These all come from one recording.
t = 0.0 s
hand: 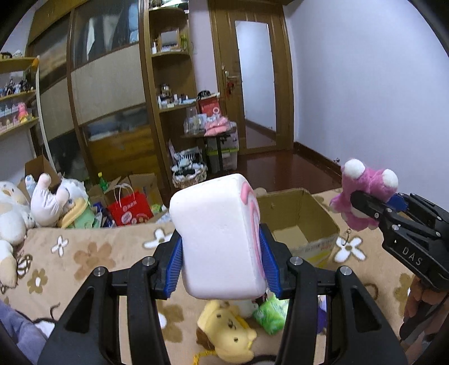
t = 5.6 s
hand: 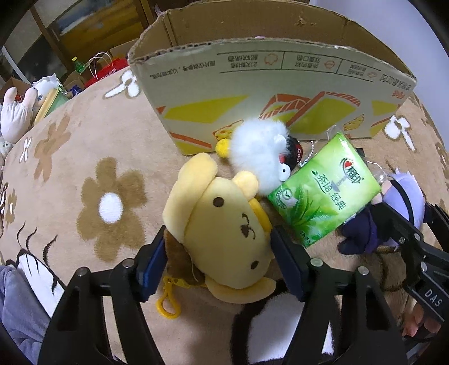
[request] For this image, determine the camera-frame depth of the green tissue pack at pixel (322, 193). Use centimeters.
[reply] 10.2 centimetres
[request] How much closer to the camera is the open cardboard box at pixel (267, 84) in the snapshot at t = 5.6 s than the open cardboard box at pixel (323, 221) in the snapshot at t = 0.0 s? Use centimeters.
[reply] 18.8 centimetres
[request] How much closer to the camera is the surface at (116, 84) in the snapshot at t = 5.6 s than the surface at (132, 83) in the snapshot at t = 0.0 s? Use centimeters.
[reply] 73.6 centimetres
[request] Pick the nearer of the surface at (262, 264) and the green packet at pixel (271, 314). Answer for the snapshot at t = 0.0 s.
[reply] the surface at (262, 264)
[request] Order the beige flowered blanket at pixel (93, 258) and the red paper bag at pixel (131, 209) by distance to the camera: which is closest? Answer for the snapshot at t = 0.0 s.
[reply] the beige flowered blanket
